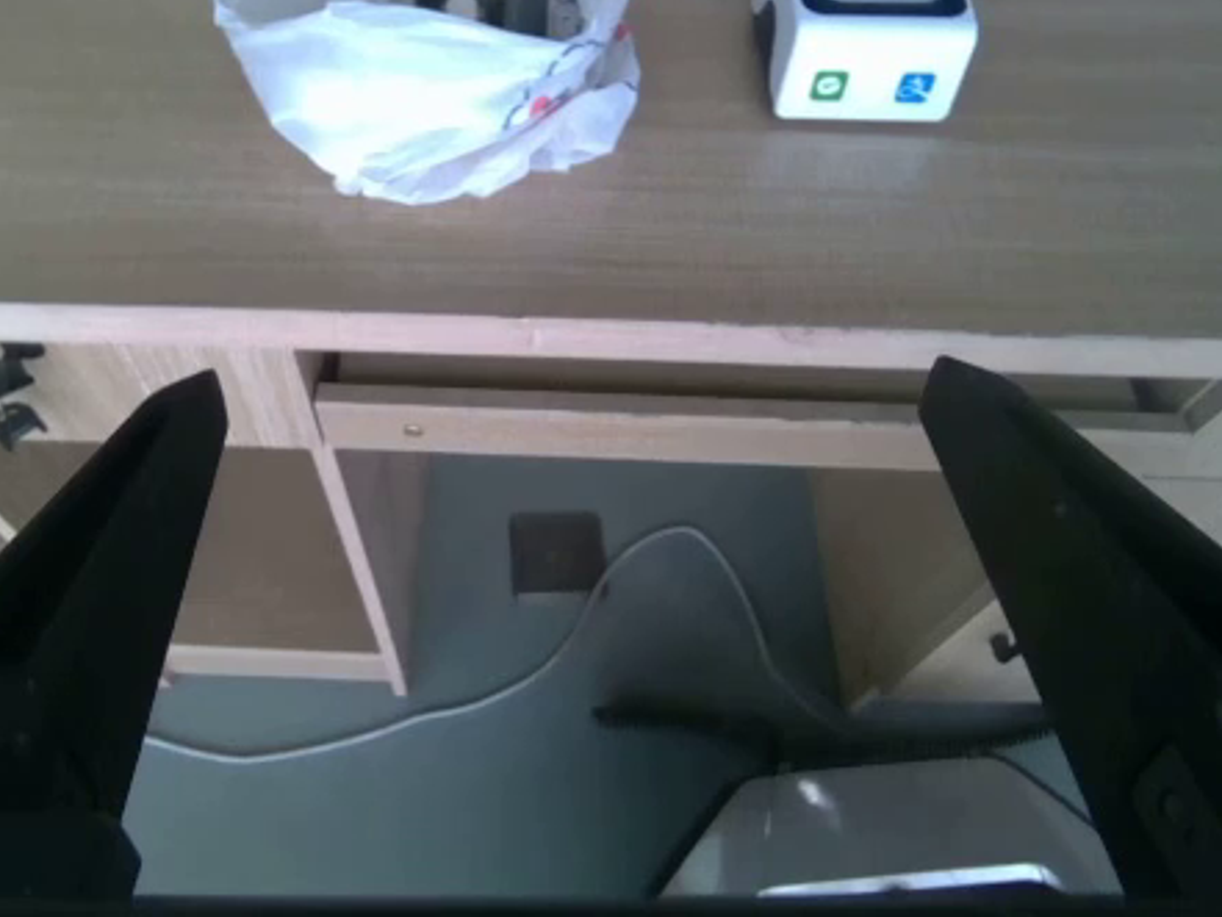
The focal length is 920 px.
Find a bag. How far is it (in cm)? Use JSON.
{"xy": [433, 103], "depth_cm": 42.1}
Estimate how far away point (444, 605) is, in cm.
108.3
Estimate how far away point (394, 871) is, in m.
0.930
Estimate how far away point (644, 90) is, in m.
0.515
